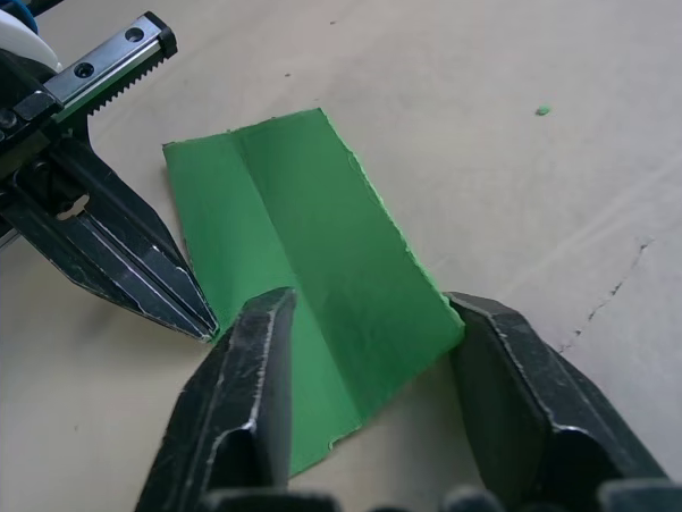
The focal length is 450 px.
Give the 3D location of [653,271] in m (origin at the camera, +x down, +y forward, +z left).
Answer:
(0.003, 0.094, -0.067)

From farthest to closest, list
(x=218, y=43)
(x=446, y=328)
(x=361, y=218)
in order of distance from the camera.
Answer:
(x=218, y=43) > (x=361, y=218) > (x=446, y=328)

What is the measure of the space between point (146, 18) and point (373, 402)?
13.4 centimetres

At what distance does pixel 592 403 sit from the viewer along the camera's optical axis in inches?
2.47

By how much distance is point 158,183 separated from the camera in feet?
0.599

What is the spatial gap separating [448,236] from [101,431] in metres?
0.114

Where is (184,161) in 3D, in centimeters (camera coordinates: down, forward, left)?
(-3.6, 16.6, 5.9)

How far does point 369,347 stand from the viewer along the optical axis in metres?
0.102

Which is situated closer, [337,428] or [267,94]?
[337,428]

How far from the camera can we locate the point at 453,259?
11.2 cm

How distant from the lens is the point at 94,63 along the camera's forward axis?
131 mm

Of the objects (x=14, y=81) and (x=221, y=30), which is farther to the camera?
(x=221, y=30)

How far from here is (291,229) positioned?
5.17 inches

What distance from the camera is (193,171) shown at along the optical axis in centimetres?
16.2

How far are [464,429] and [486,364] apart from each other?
22 millimetres

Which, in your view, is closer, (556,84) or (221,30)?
(556,84)

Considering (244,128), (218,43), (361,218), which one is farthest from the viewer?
(218,43)

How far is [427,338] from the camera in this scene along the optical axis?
94 millimetres

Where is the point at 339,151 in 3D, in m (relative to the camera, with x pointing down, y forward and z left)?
(-0.032, 0.134, 0.000)

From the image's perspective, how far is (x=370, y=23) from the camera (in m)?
0.176

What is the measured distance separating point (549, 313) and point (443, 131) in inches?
2.52

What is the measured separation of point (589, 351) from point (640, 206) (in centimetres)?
3.7

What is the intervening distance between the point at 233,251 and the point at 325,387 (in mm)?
55
